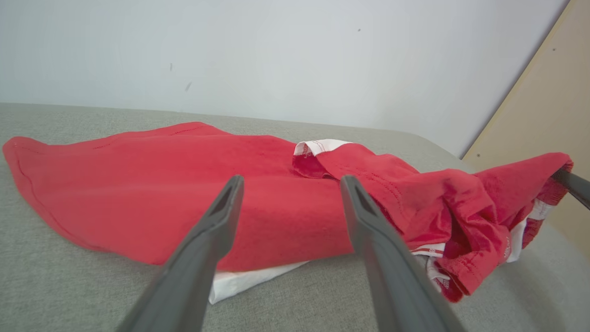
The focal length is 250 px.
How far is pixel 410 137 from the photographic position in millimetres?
620

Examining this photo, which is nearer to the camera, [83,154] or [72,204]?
[72,204]

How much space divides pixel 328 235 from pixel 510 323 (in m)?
0.224

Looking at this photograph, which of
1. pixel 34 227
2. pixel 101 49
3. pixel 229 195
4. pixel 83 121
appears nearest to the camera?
pixel 229 195

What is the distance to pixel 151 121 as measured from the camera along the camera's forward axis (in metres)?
0.321

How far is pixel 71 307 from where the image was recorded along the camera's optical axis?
140 millimetres

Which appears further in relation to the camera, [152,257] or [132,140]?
[132,140]

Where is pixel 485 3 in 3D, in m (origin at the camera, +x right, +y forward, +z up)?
(0.536, 0.659, 0.458)

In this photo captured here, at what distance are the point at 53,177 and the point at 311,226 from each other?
0.712ft

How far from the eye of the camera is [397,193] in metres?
0.205

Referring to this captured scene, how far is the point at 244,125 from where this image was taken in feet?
1.271

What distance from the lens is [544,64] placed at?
2.695 ft

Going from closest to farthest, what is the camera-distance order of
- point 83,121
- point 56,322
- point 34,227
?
point 56,322 → point 34,227 → point 83,121

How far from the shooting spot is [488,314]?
24.4cm

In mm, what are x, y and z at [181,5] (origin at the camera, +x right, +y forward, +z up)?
(-196, 406, 278)

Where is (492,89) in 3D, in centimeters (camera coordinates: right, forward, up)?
(78.6, 95.7, 30.4)

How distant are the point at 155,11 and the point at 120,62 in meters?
0.109

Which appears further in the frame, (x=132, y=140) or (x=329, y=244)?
(x=132, y=140)

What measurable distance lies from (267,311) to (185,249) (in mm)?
135

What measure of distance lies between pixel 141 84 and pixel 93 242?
390 mm

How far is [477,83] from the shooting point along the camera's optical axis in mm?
889

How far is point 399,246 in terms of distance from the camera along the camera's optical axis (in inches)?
2.70

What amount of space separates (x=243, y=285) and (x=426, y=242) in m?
0.180
